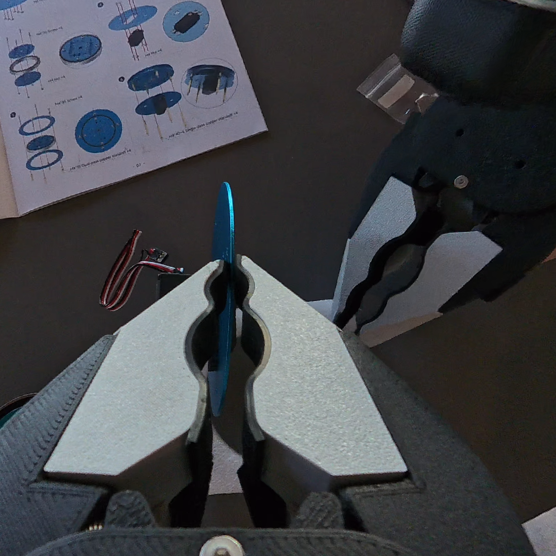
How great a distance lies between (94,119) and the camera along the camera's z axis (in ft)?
0.991

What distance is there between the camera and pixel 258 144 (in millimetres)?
298

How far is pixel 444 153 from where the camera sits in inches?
7.65

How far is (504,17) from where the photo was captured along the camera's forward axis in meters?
0.105

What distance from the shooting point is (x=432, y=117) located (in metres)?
0.197

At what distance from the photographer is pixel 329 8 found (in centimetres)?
32.6

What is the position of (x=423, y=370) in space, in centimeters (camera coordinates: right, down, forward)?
(9.4, 6.2, 26.1)

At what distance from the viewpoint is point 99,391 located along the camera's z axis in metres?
0.075

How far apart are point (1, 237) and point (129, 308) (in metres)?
0.124

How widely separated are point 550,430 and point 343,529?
0.844ft

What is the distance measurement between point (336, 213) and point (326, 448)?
0.233m

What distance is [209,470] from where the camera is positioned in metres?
0.236

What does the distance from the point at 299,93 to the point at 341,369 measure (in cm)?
27.7

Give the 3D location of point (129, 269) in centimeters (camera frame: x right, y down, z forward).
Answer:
(-11.3, -0.6, 27.4)

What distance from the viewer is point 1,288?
26.9 centimetres

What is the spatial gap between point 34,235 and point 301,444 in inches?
11.67

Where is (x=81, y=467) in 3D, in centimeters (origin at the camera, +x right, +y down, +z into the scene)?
(-3.4, 3.3, 6.0)
